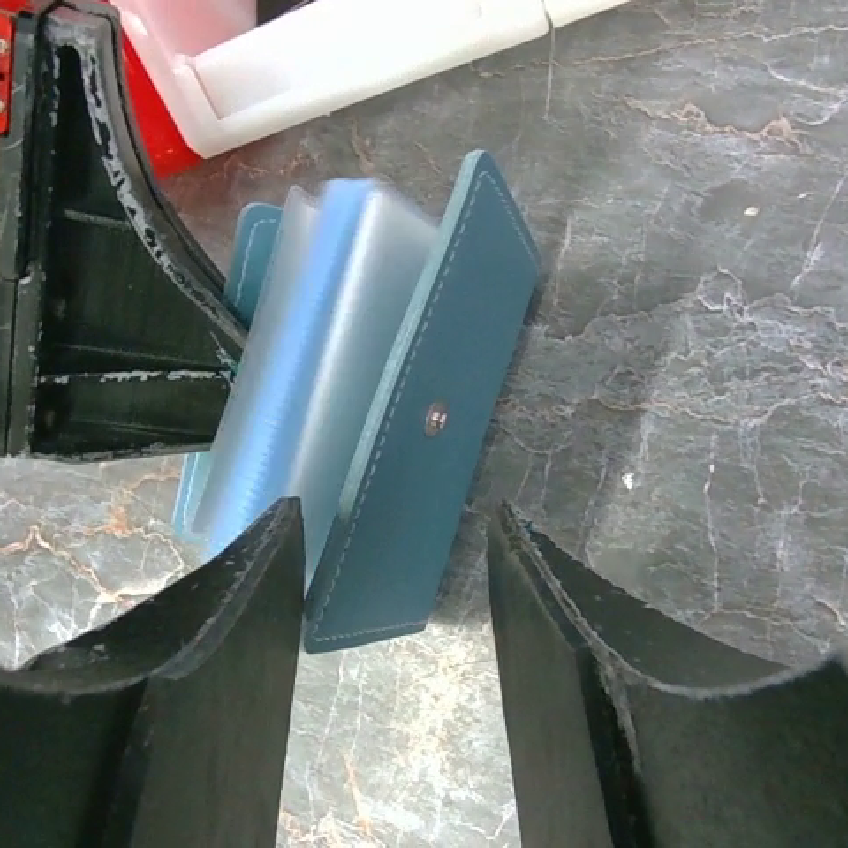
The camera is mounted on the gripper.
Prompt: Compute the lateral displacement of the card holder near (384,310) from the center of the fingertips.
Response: Left 0.003 metres

